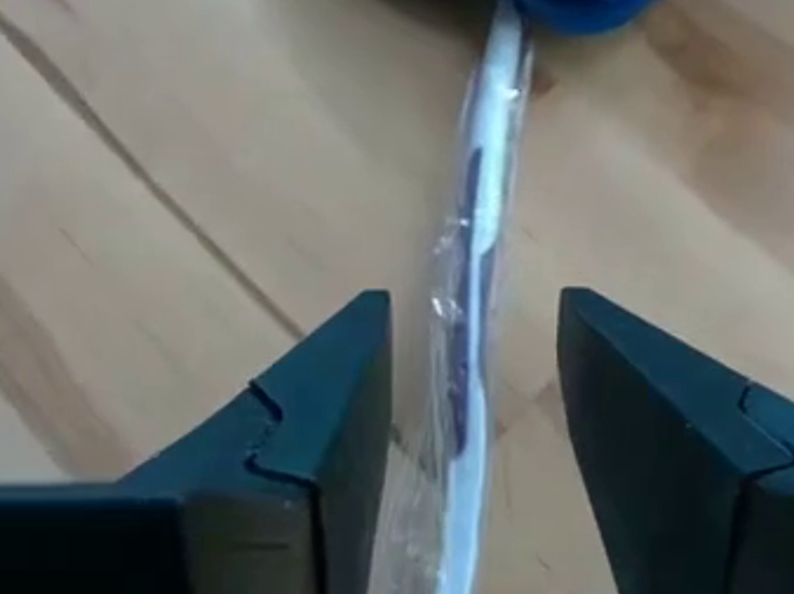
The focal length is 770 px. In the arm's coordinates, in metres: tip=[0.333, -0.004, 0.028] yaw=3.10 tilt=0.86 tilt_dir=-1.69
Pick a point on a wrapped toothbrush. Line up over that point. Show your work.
Wrapped toothbrush: pixel (478, 228)
Going straight down, the gripper lands at: (462, 386)
Error right in the image ≈ 0.003 m
Error up in the image ≈ 0.031 m
Image right, in the arm's axes = (cos(yaw), sin(yaw)) = (cos(3.10), sin(3.10)) = (-0.999, 0.042)
Image up, in the arm's axes = (-sin(yaw), cos(yaw)) = (-0.042, -0.999)
Move = error right × image right + error up × image up = 0.003 × (-0.999, 0.042) + 0.031 × (-0.042, -0.999) = (-0.004, -0.031) m
New position = tip + move = (0.333, -0.004) + (-0.004, -0.031) = (0.329, -0.035) m
Distance to move = √((-0.004)² + (-0.031)²) = 0.031 m
Lined up already (within 0.02 m)? 0.031 ≥ 0.02, so no
